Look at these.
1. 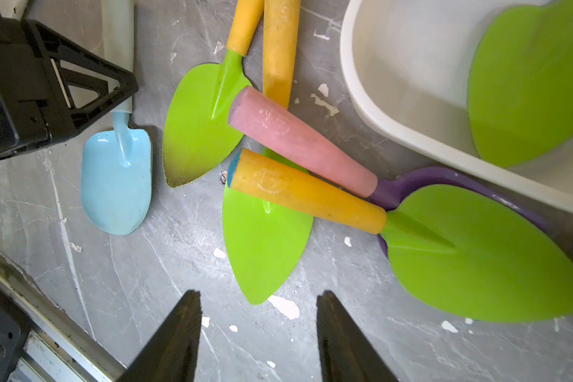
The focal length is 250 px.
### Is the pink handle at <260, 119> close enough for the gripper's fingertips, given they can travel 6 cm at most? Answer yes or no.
No

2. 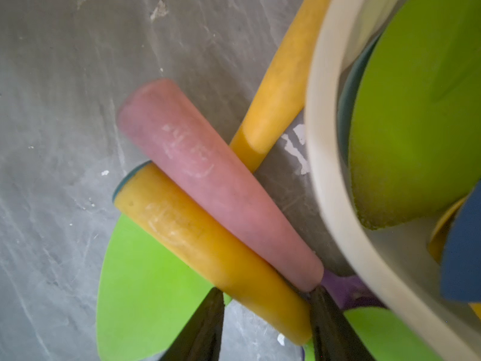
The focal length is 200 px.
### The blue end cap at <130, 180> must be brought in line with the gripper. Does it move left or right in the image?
Right

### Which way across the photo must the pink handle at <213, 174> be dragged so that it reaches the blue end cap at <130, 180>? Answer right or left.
Left

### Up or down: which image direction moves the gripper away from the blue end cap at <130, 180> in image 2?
Down

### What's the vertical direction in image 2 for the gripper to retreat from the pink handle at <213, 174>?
Down

